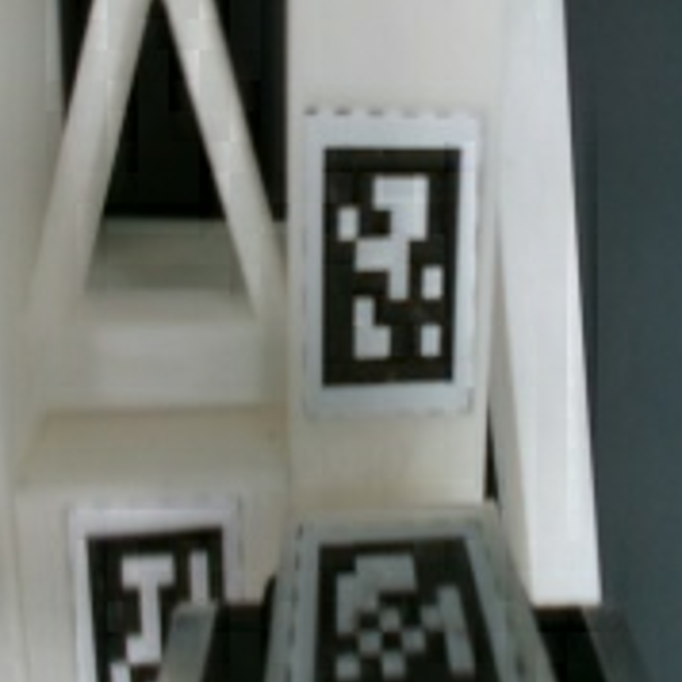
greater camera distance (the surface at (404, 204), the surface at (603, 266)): The surface at (603, 266)
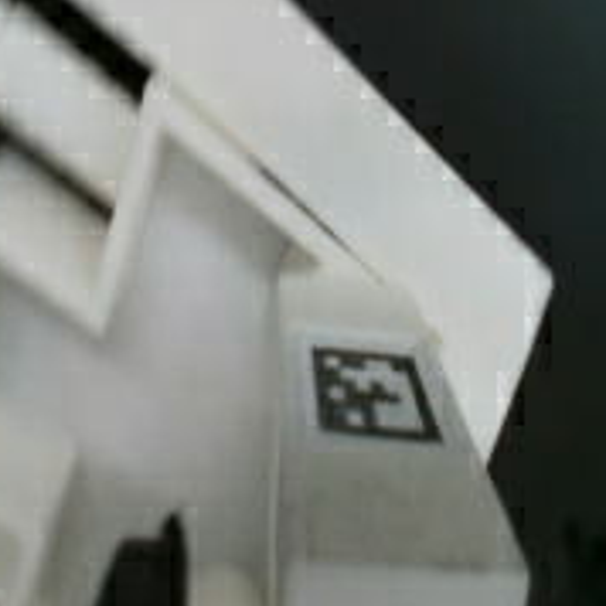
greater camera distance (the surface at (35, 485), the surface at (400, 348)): The surface at (35, 485)
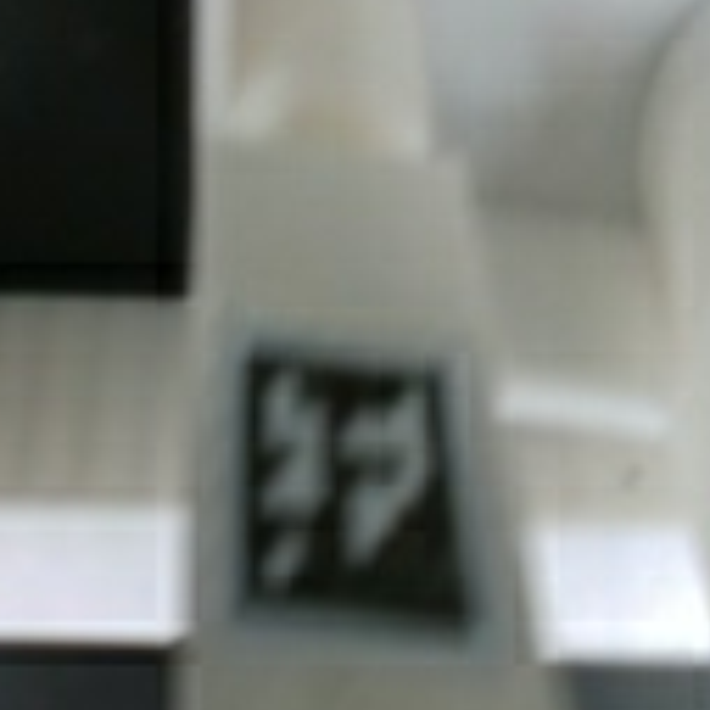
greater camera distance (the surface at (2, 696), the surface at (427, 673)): The surface at (2, 696)
